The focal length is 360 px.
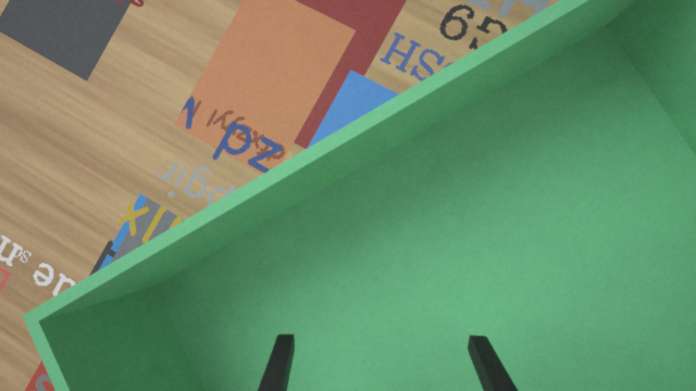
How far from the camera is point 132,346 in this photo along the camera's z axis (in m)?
0.163

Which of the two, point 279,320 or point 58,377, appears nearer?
point 58,377

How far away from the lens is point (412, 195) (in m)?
0.186

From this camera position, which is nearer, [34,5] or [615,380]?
[615,380]

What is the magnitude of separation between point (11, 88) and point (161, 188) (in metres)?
0.115

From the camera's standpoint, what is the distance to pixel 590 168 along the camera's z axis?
179 mm

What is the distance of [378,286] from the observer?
18.5cm

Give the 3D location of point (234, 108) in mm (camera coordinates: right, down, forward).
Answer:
(-64, -49, 202)

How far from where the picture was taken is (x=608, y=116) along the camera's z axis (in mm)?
179

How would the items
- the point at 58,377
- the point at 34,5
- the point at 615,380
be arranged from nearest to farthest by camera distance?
the point at 58,377
the point at 615,380
the point at 34,5

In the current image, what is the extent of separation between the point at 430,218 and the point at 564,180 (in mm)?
69

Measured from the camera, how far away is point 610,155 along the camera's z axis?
178mm

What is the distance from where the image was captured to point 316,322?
0.187 meters

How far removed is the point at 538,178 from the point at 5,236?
29.9 centimetres

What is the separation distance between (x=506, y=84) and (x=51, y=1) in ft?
0.880

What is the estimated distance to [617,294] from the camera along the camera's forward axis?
174mm

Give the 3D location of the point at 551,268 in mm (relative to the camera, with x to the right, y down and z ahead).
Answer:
(100, 36, 178)
